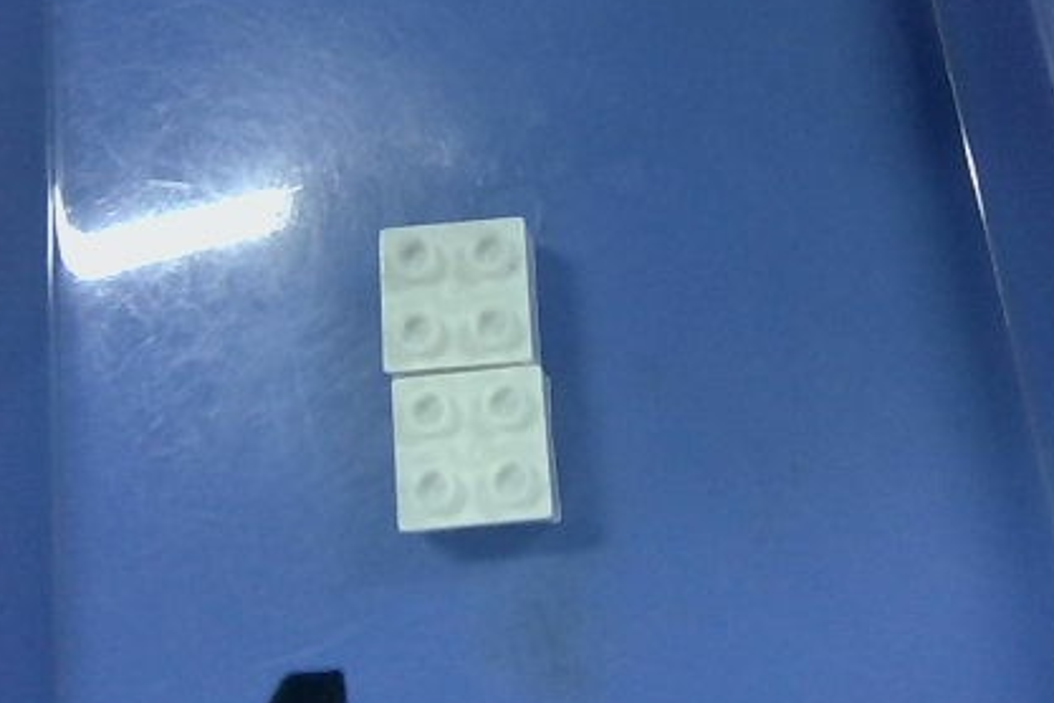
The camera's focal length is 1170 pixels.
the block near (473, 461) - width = 3.2 cm
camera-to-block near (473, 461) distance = 23.9 cm
